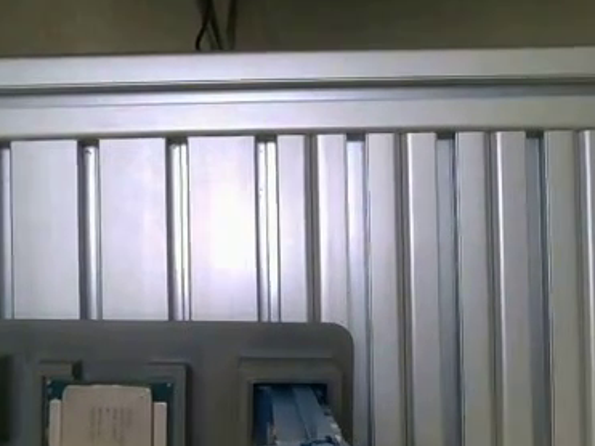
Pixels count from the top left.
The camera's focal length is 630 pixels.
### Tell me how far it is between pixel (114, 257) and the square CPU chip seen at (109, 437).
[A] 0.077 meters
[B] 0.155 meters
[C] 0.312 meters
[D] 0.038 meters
[A]

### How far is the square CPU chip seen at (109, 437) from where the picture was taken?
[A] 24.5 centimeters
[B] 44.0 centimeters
[A]

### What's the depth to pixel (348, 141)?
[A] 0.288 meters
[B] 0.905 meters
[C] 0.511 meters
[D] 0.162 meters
[A]

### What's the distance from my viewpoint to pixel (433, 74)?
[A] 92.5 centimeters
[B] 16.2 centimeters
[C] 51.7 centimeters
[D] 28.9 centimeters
[D]

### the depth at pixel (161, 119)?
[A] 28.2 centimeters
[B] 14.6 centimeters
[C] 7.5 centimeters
[A]

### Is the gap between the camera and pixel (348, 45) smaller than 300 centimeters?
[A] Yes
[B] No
[A]

